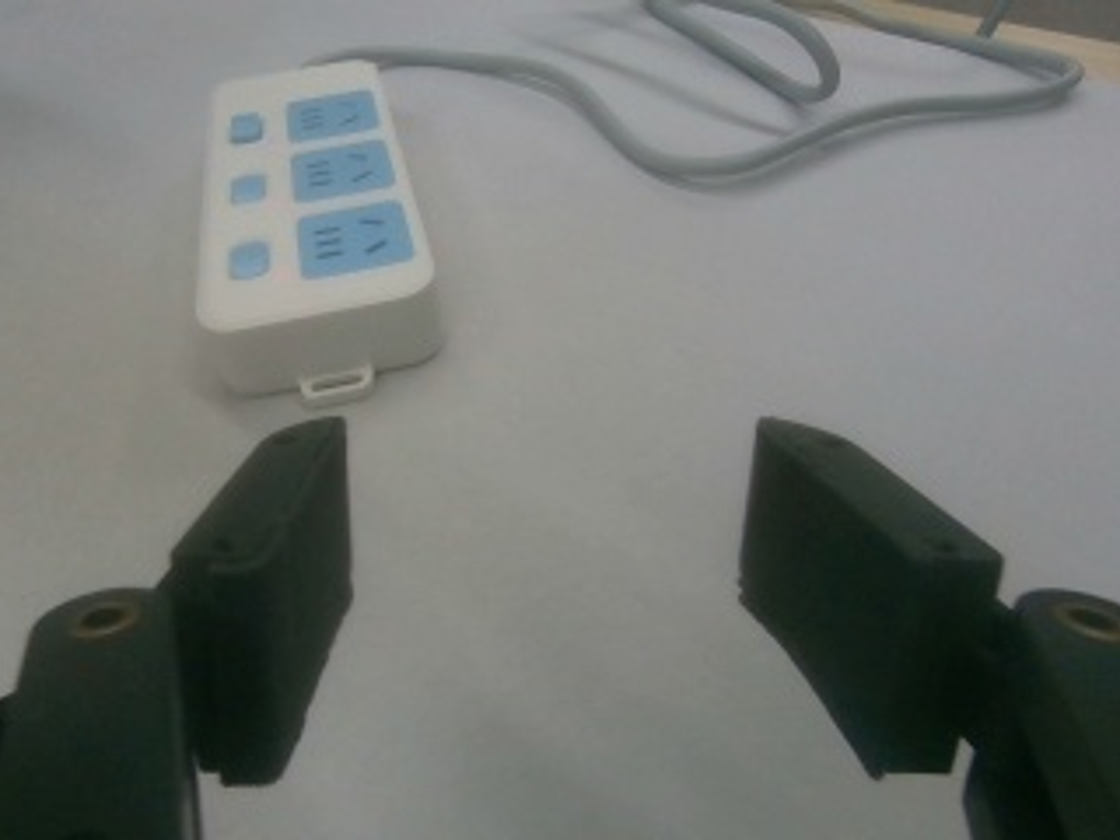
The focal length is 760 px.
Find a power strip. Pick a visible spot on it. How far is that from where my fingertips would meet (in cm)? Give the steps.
Where the fingertips would meet: pixel (541, 464), depth ≈ 11.2 cm
Power strip: pixel (316, 295), depth ≈ 22.0 cm
Forward = object depth - fingertip depth = 22.0 - 11.2 = 10.8 cm
Right of the fingertips ≈ -5.7 cm
Down from the fingertips ≈ -4.2 cm
Straight-line distance = √(forward² + right² + down²) = √(10.8² + (-5.7)² + (-4.2)²) = 12.9 cm
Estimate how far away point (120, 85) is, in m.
0.391
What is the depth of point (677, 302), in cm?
25.3
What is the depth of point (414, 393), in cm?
23.3
